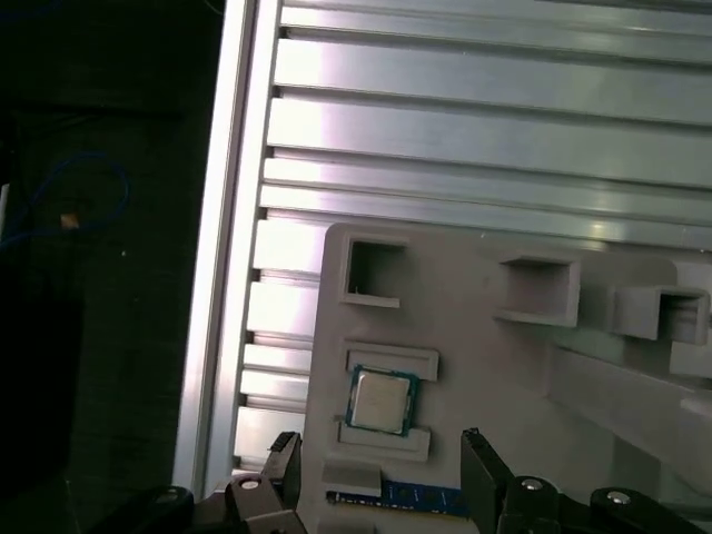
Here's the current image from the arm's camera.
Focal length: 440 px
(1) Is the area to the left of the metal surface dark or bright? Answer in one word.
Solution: Dark
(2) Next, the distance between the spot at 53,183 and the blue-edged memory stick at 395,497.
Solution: 1284 millimetres
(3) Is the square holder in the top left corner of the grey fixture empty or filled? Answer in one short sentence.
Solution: The square holder is empty.
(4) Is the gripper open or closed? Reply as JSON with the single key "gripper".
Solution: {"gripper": "open"}
